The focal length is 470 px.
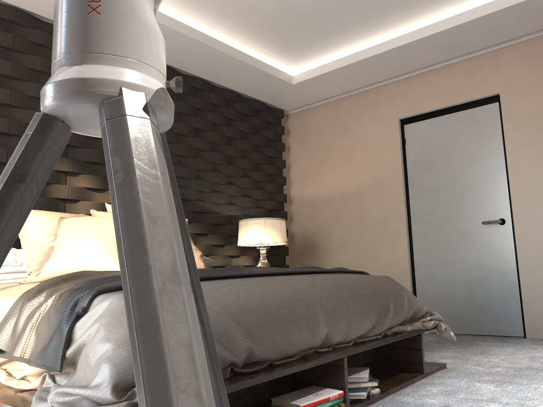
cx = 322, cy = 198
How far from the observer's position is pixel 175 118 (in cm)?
420

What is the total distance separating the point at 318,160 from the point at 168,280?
197 inches

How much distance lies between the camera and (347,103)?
5099 millimetres

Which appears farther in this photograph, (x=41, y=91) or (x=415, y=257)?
(x=415, y=257)

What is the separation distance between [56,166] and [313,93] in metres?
2.63

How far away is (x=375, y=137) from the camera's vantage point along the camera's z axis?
484 cm

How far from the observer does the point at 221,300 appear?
1637 mm

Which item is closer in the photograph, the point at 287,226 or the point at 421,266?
the point at 421,266

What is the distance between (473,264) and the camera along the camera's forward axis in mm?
4152

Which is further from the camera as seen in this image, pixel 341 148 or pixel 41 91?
pixel 341 148

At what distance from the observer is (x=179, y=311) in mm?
284

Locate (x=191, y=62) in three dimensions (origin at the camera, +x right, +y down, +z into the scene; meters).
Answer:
(-1.17, -1.22, 4.16)

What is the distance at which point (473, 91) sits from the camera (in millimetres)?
4249

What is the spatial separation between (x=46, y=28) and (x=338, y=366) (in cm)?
318

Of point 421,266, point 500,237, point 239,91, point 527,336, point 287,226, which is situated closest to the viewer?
point 527,336

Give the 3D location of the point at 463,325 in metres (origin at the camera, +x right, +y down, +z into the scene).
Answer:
(1.25, 1.13, 4.15)

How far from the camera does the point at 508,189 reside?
4.02 m

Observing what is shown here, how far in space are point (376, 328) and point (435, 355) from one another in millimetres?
1100

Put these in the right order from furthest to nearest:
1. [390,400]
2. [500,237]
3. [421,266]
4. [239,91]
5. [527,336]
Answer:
[239,91] > [421,266] > [500,237] > [527,336] > [390,400]

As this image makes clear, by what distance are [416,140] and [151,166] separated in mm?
4442

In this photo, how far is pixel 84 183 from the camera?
3.45m

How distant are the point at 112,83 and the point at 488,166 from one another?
4.15 metres

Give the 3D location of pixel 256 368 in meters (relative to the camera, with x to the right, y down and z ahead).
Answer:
(-0.24, 0.60, 1.66)
